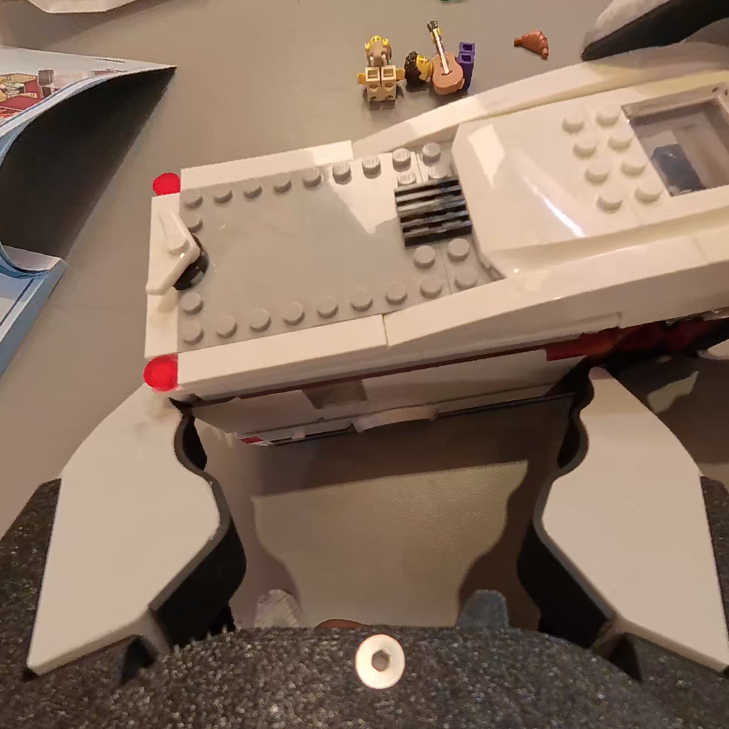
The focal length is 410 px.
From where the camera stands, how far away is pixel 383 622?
0.134m

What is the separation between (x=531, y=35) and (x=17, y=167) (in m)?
0.286

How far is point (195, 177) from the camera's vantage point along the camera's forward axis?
11.5 centimetres

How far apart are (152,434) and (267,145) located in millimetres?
184

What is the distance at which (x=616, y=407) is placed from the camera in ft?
0.315

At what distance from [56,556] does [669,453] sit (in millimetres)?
116

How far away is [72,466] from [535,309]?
0.329 feet

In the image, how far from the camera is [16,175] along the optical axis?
0.754ft

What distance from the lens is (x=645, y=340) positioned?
111mm

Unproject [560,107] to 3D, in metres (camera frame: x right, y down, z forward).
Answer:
(0.048, -0.062, 0.100)

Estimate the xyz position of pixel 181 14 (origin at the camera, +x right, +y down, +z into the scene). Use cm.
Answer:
(-11.3, -21.6, 27.1)

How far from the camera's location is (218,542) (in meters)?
0.068

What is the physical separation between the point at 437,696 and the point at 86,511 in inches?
2.63

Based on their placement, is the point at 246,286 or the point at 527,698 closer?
the point at 527,698

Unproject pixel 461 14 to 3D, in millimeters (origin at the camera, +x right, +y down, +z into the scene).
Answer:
(58, -205, 249)

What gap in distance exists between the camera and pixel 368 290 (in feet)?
0.306

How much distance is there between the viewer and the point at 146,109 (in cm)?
24.1

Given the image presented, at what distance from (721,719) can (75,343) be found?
228 millimetres

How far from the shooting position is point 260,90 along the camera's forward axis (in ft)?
0.786
